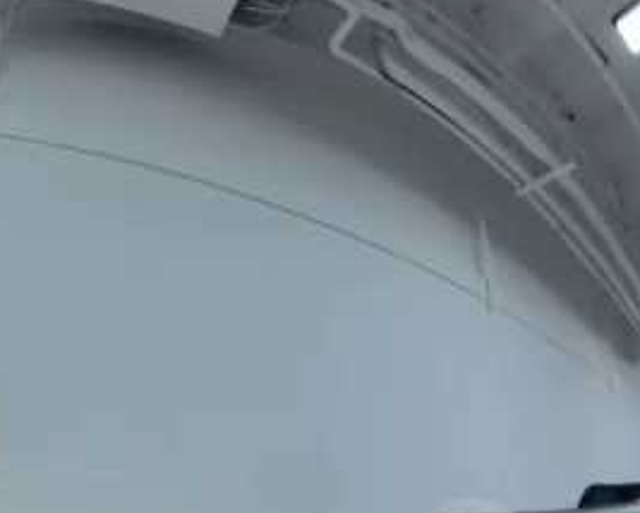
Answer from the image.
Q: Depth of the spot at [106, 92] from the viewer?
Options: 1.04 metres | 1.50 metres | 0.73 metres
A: 1.50 metres
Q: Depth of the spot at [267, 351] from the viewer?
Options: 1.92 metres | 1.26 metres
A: 1.26 metres
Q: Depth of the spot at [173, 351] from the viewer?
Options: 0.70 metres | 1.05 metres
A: 1.05 metres
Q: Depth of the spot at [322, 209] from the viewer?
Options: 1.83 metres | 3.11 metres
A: 1.83 metres
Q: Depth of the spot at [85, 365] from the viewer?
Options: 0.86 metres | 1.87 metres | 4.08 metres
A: 0.86 metres
